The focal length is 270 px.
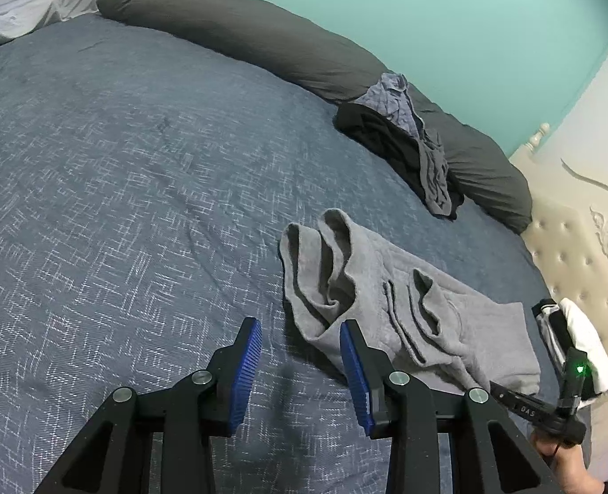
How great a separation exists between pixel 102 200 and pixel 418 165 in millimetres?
626

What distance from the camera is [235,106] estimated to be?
388mm

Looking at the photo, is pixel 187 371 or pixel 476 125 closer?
pixel 187 371

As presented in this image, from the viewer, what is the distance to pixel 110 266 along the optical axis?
0.484 ft

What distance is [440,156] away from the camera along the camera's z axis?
1.953ft

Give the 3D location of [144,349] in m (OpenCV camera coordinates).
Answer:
(-0.092, 0.059, 0.132)

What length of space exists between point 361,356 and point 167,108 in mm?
364

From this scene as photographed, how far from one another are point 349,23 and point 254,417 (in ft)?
3.408

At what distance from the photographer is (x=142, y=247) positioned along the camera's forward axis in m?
0.170

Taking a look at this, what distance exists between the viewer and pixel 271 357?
0.578 ft

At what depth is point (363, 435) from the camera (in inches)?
6.78

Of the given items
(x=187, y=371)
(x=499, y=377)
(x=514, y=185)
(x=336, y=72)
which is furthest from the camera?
(x=514, y=185)

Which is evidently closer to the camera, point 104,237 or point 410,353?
point 104,237

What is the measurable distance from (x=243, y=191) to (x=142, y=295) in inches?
6.06

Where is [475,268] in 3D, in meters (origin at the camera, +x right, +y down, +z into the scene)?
(0.383, 0.045, 0.523)

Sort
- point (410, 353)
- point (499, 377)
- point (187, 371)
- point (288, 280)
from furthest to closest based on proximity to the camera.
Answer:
point (499, 377), point (288, 280), point (410, 353), point (187, 371)

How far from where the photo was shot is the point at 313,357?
0.635 feet

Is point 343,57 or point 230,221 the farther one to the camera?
point 343,57

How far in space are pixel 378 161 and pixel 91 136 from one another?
0.537m

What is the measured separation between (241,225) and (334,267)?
0.300ft

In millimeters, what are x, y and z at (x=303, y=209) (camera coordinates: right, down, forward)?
(0, -42, 306)

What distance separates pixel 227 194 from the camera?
0.255 m

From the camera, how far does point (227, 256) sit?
0.208m
